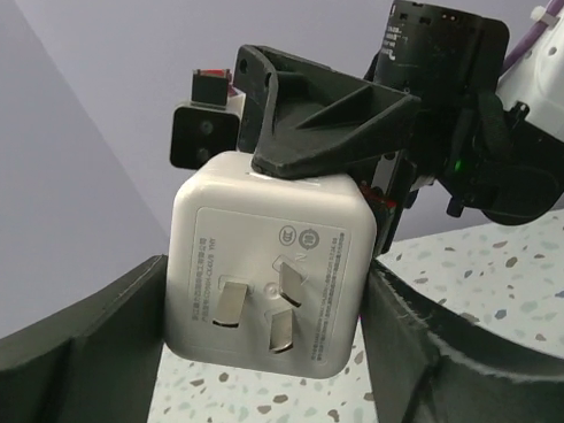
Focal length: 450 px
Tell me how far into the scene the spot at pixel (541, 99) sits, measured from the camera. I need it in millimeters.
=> 263 mm
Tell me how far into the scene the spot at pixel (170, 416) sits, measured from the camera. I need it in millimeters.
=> 621 mm
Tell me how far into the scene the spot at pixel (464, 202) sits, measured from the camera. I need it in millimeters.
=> 277 mm
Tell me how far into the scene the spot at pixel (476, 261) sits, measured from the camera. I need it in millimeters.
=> 611 mm
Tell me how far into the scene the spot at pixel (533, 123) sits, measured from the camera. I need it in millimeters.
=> 266 mm
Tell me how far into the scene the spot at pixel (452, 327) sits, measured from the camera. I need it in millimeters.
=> 88 mm
